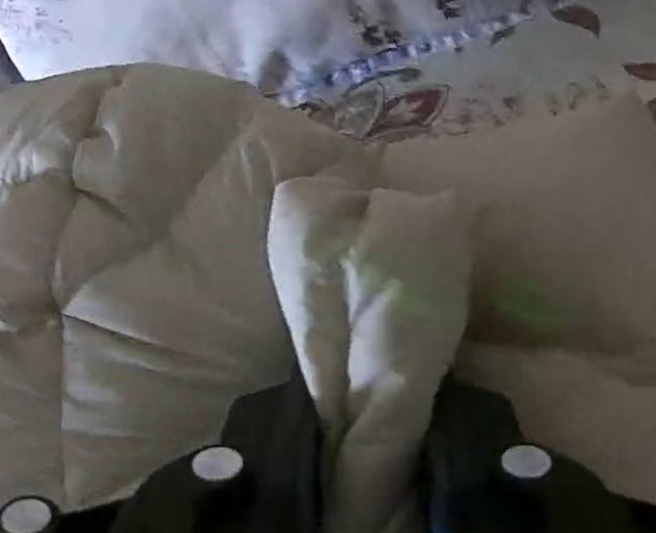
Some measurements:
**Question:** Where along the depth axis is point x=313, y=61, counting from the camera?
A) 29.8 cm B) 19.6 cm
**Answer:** A

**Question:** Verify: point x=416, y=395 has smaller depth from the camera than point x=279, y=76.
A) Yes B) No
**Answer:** A

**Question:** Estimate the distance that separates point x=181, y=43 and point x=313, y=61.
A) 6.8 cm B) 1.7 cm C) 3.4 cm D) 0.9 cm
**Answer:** A

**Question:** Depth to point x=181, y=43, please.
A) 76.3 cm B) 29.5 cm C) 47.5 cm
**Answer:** B

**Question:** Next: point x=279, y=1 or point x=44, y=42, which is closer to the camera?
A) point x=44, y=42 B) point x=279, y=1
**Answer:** B

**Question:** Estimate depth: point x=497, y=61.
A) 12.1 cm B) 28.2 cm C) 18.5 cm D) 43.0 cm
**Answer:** B

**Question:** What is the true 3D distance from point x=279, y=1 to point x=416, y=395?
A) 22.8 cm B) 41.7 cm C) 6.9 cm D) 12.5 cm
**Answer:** A

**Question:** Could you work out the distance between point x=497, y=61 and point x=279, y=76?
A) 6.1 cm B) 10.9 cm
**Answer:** B

